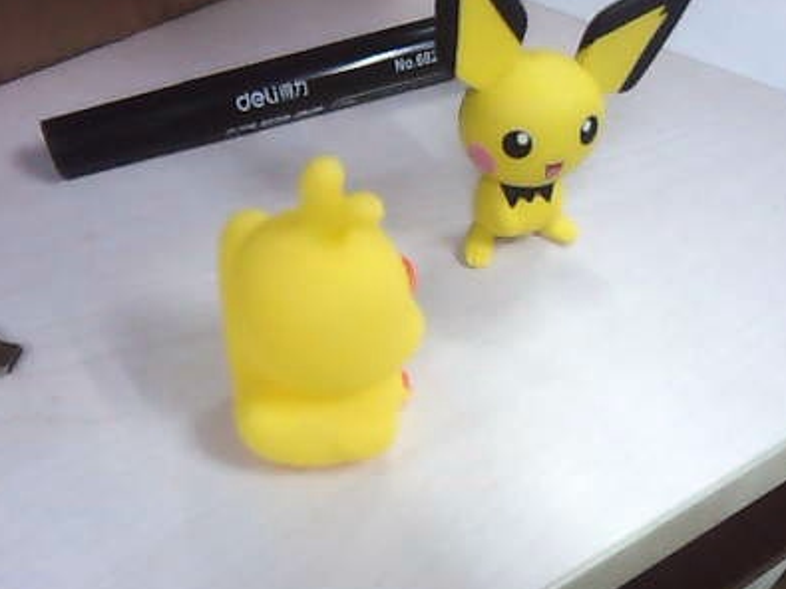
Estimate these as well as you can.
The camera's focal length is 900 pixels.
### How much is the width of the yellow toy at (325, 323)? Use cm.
Approximately 3.7 centimetres.

